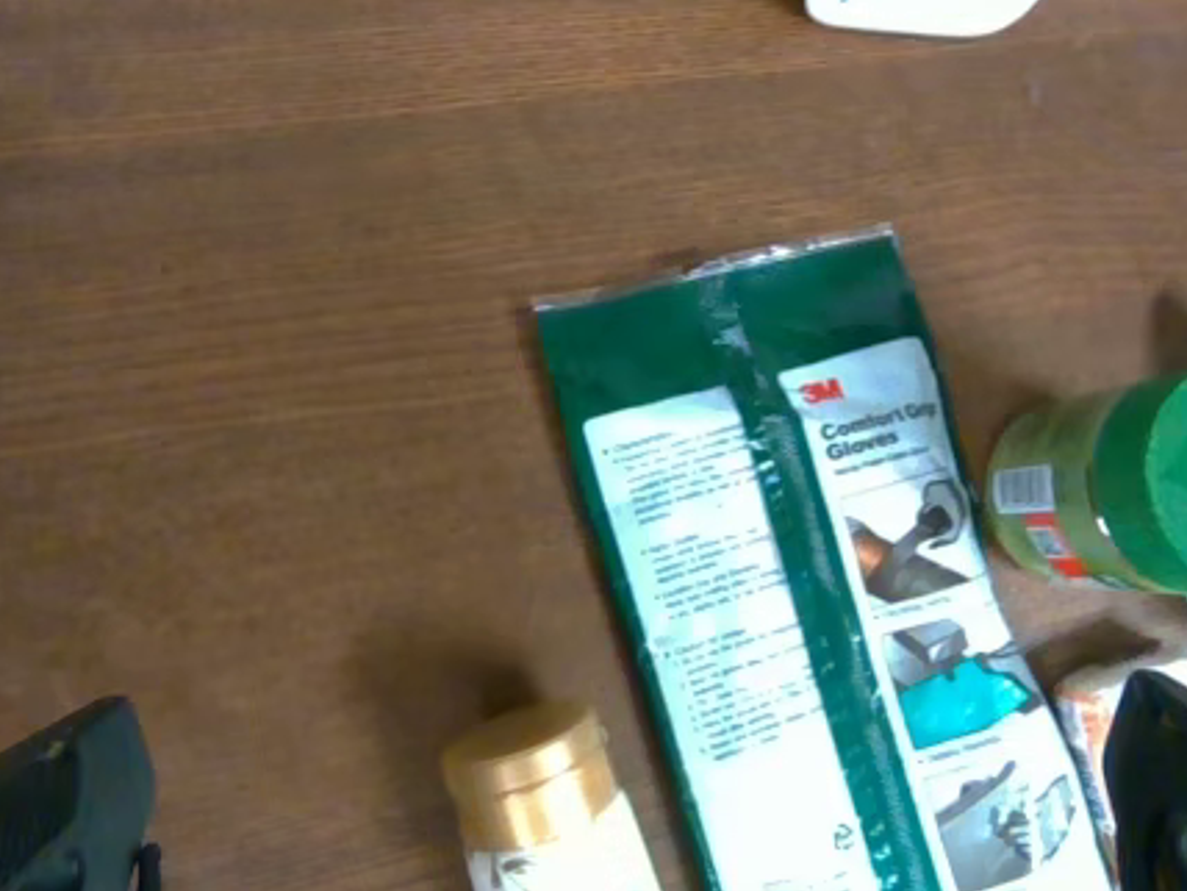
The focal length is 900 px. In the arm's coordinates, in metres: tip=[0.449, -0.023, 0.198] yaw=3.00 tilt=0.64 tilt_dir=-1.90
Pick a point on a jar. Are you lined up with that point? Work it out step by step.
Jar: at (1185, 481)
Spot straight below the gripper: (514, 632)
Gap right in the image ~ 0.182 m
Gap up in the image ~ 0.047 m
Image right, in the arm's axes = (cos(yaw), sin(yaw)) = (cos(3.00), sin(3.00)) = (-0.990, 0.141)
Image up, in the arm's axes = (-sin(yaw), cos(yaw)) = (-0.141, -0.990)
Move = gap right * image right + gap up * image up = 0.182 * (-0.990, 0.141) + 0.047 * (-0.141, -0.990) = (-0.187, -0.021) m
Target = tip + move = (0.449, -0.023) + (-0.187, -0.021) = (0.262, -0.044) m
Length of the move = sqrt((-0.187)**2 + (-0.021)**2) = 0.188 m
Lined up (within 0.02 m)? 0.188 >= 0.02, so no
